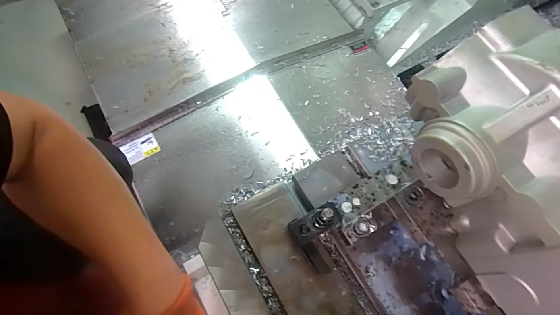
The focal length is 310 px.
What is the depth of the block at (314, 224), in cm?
48.5
